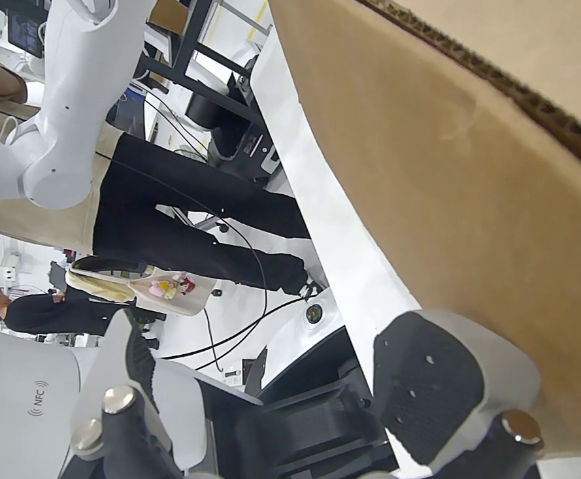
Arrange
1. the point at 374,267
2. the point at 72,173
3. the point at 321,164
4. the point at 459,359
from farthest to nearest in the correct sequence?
the point at 72,173, the point at 321,164, the point at 374,267, the point at 459,359

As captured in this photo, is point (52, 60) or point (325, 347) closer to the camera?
point (52, 60)

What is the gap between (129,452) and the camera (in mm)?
62

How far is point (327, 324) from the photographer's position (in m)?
0.646

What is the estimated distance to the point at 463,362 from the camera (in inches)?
2.88

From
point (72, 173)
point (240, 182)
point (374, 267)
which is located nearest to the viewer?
point (374, 267)

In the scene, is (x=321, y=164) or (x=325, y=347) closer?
(x=321, y=164)

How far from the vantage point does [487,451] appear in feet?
0.198

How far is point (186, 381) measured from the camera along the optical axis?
458 millimetres

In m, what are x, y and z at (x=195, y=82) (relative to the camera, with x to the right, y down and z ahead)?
(-0.213, -0.338, 0.732)

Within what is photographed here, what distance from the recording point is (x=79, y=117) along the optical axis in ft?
1.502

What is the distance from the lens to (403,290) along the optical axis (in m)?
0.246

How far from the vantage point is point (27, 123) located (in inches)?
19.00

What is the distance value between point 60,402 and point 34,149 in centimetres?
36.9

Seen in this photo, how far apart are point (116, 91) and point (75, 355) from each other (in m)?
0.350

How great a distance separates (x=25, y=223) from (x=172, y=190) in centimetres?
34.5

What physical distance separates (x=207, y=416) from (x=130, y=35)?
57.1cm

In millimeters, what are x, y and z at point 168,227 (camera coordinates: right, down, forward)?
(-359, -24, 929)

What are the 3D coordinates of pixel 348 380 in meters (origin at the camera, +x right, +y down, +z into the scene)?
(0.120, 0.314, 0.652)

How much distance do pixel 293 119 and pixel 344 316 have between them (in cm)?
29.1

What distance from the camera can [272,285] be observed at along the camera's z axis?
1062mm

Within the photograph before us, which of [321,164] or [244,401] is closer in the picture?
[321,164]
